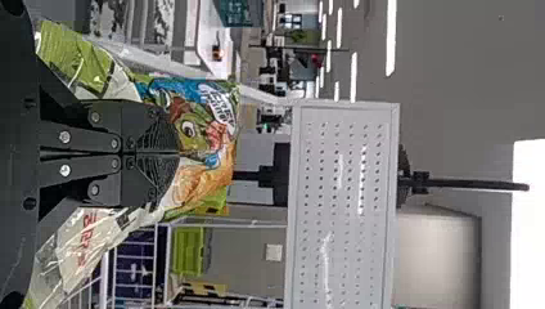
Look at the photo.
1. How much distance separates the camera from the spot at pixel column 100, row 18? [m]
1.83 m.
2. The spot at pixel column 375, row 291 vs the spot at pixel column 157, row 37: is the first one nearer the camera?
Yes.
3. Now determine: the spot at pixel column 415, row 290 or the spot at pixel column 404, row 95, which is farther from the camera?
The spot at pixel column 404, row 95, I'd say.
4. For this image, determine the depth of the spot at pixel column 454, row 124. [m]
The depth is 2.51 m.
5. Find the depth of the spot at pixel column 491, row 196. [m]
Roughly 1.98 m from the viewpoint.
